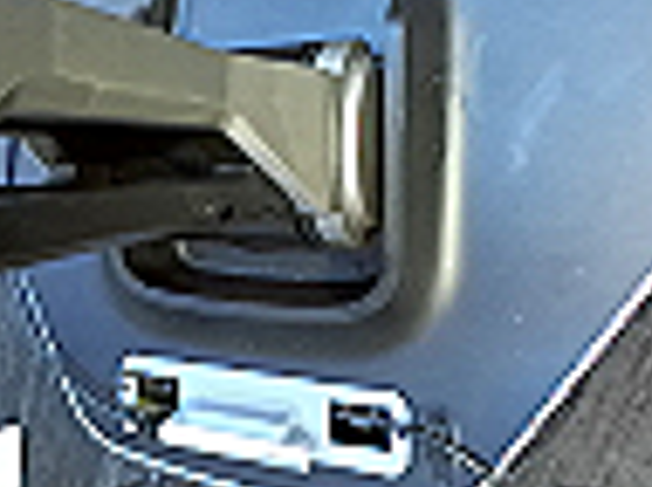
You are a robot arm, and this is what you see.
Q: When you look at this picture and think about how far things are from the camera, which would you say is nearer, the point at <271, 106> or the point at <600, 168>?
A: point at <271, 106>
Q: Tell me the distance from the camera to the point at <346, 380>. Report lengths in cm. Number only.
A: 40.3
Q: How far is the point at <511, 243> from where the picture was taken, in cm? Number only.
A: 37.3
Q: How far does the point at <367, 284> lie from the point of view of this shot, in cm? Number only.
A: 40.6
